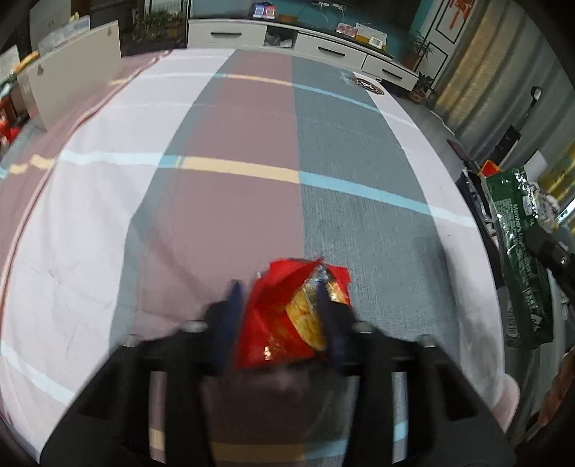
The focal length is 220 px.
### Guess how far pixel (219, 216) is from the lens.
approximately 14.8 cm

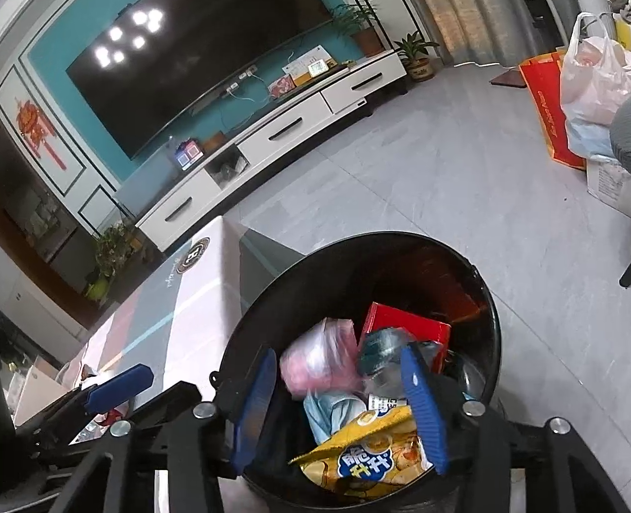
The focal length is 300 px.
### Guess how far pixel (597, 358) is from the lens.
approximately 35.5 cm

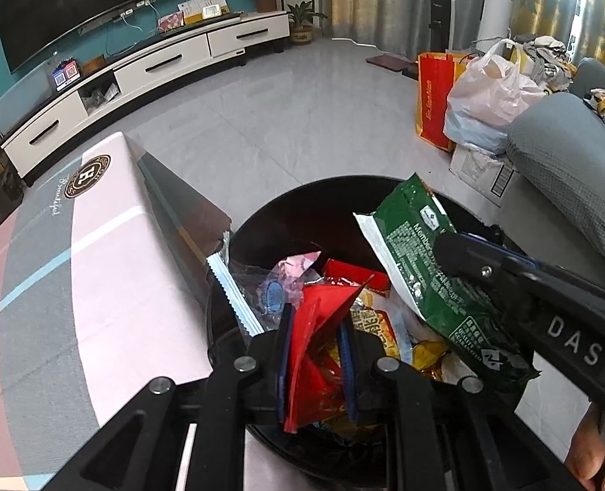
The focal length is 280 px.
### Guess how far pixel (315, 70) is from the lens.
approximately 141.7 cm

